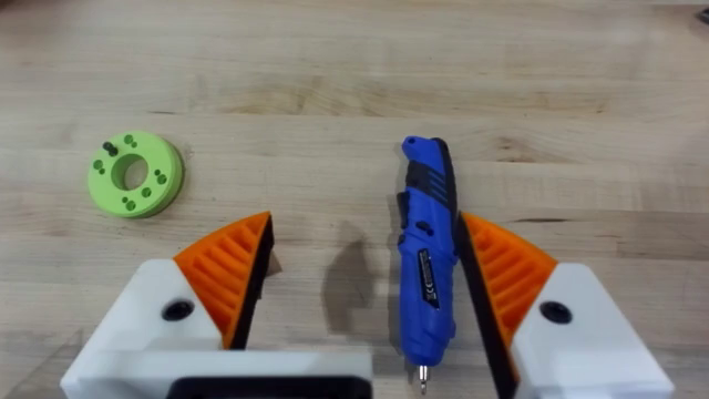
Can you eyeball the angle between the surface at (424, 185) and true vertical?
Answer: 81 deg
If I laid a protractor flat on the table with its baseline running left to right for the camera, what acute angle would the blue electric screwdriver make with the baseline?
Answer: 88 deg
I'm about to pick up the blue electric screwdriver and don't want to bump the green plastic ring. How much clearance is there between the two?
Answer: 21.5 cm
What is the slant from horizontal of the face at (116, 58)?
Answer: 0 deg
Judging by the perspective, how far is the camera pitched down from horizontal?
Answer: 78 deg
